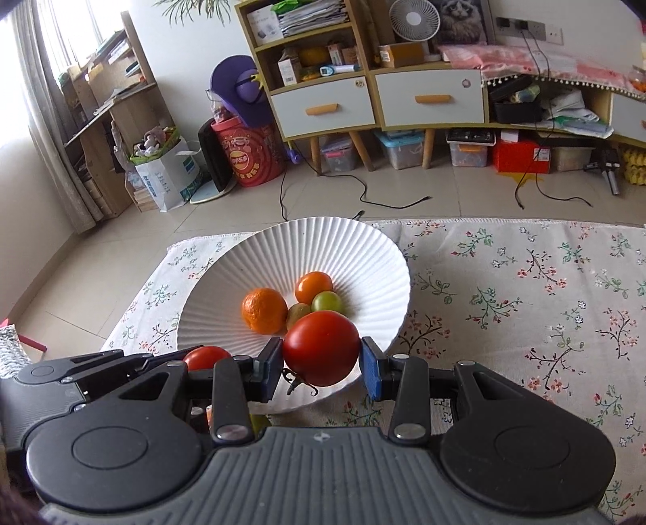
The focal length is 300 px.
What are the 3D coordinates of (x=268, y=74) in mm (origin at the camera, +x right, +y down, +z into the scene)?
(-192, -738, 920)

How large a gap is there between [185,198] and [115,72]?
3.607 ft

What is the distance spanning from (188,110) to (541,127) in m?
1.637

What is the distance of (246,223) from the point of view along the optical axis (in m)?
1.105

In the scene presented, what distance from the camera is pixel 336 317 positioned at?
135 millimetres

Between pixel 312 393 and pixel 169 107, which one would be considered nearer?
pixel 312 393

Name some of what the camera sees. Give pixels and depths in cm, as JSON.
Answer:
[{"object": "larger red tomato", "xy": [321, 347], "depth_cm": 12.5}, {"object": "bowl", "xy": [323, 242], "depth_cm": 30.0}]

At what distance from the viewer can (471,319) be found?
0.226m

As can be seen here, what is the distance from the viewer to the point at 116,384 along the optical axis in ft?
0.469

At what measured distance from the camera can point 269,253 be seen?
0.312 metres

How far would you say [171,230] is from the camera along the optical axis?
1272 millimetres

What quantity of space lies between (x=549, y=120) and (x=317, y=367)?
3.679ft

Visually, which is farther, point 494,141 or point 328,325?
point 494,141

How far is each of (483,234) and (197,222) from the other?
47.65 inches

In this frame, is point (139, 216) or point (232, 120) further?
point (139, 216)

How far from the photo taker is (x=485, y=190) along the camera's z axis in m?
0.870

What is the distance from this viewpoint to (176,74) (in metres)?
1.174

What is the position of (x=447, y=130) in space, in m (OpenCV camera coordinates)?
(0.464, -0.526, 0.940)
